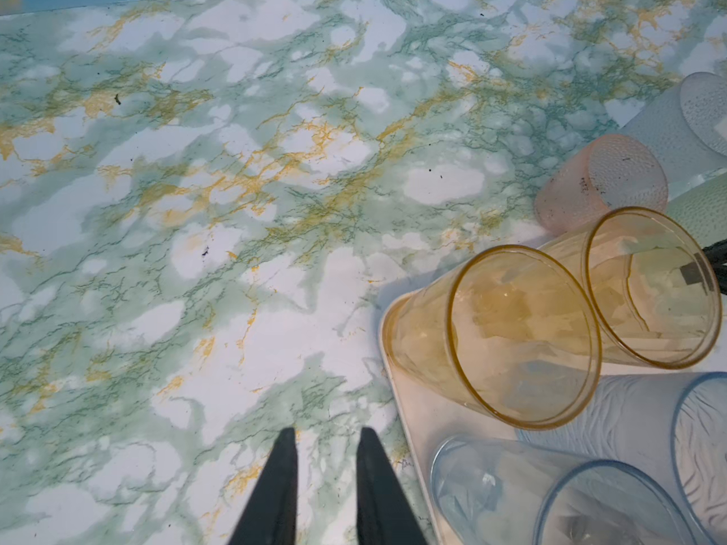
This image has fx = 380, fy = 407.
(1) Turning the photo 90 degrees so its left edge becomes the bottom, would the frosted tumbler at (699, 429) be above or below the gripper?
Solution: above
(2) Sorting by position in the frame with the highest in the image listed first, which of the tall amber tumbler at (639, 264) or the frosted tumbler at (699, 429) comes first?
Solution: the tall amber tumbler
(3) If the image were displayed upside down on a monitor, which of the frosted tumbler at (699, 429) or the tall amber tumbler at (639, 264) would a viewer see further up the screen?
Solution: the frosted tumbler
(4) Judged from the camera's view, is the sentence 'the tall amber tumbler at (639, 264) is not on the gripper's right' true or false?
Solution: false
